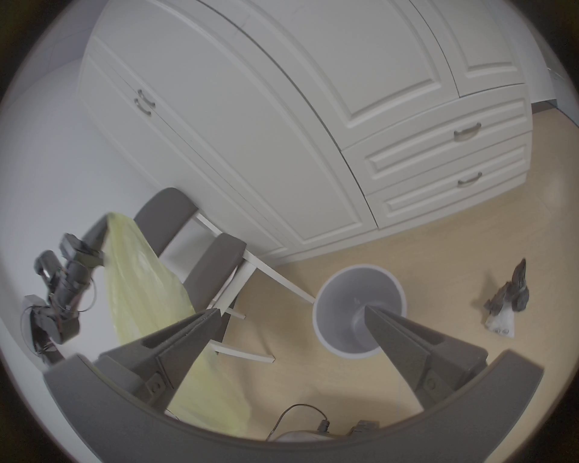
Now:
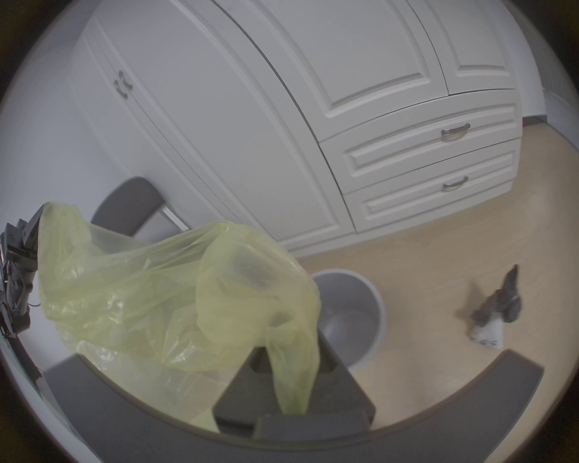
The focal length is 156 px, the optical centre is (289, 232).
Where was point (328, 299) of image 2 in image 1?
[355, 291]
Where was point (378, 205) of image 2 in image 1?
[398, 203]
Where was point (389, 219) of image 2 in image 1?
[408, 216]
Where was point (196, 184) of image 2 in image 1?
[228, 193]
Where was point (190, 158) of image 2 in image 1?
[221, 170]
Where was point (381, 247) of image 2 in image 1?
[402, 242]
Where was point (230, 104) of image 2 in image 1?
[257, 120]
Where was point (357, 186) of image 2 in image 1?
[378, 187]
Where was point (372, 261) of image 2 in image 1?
[394, 255]
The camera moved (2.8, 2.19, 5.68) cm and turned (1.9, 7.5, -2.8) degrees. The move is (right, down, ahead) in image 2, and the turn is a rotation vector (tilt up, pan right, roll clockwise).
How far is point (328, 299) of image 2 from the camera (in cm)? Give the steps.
In image 1: (355, 291)
Lens distortion: too large to triangulate
Estimated depth ≈ 41.5 cm
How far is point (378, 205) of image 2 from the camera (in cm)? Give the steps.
In image 1: (398, 203)
Lens distortion: too large to triangulate
Estimated depth ≈ 47.9 cm
